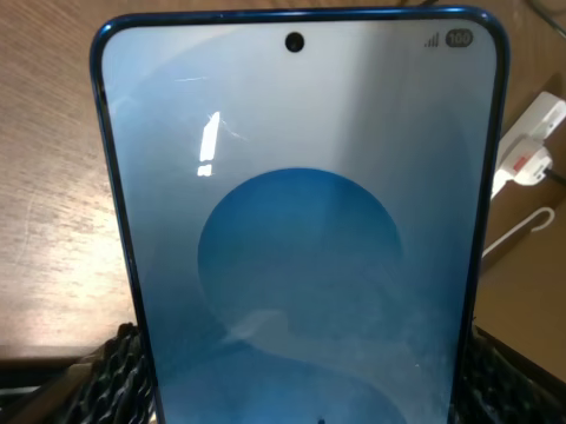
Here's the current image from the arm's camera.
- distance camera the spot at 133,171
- 8.0 centimeters
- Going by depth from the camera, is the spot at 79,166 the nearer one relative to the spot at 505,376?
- no
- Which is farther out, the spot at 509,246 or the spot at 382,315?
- the spot at 509,246
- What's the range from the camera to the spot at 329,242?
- 8.1 centimeters
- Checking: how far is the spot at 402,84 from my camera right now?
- 7.0 centimeters
